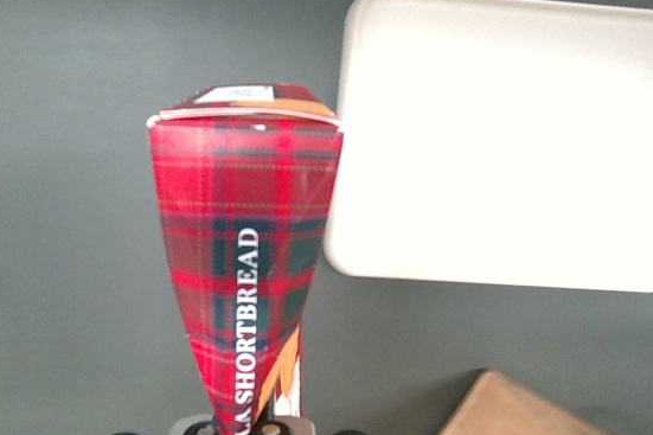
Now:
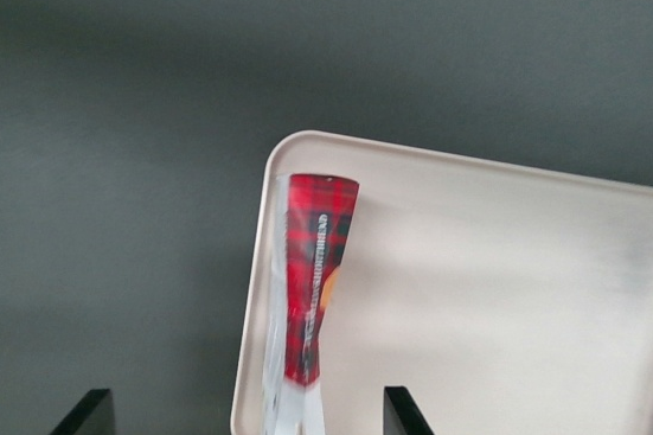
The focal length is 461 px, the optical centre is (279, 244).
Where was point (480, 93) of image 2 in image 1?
out of view
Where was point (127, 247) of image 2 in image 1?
hidden
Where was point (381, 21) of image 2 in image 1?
out of view
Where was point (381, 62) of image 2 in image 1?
out of view
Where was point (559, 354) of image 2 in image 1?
[615, 180]
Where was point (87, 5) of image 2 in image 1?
out of view
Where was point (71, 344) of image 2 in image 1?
hidden
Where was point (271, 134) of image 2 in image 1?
out of view
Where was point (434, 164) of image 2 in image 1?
[502, 9]
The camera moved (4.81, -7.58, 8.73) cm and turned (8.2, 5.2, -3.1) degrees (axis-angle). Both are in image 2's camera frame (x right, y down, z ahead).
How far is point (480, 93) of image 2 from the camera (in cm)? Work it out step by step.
In image 1: out of view, so can't triangulate
Estimated depth: about 36.9 cm
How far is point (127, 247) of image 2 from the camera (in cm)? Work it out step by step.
In image 1: hidden, so can't triangulate
Estimated depth: about 34.8 cm
